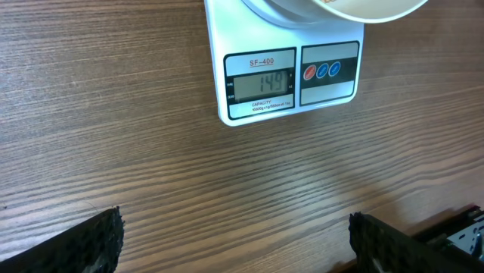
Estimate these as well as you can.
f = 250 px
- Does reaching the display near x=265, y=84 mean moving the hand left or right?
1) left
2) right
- 2
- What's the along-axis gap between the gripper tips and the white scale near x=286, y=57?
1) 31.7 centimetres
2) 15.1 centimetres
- 2
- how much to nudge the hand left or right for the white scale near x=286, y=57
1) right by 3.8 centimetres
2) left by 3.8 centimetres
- 1
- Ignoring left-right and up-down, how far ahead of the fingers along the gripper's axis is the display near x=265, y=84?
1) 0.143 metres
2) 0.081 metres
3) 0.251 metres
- 1
